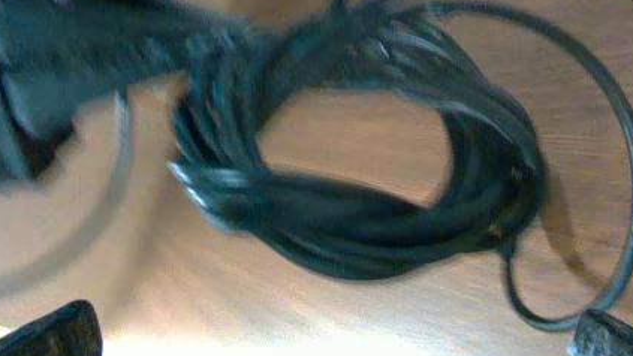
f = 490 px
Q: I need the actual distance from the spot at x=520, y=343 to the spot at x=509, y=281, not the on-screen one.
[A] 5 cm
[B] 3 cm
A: B
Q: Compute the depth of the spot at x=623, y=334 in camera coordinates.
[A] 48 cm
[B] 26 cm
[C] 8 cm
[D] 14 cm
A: C
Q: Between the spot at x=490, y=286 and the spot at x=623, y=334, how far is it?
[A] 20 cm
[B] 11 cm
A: A
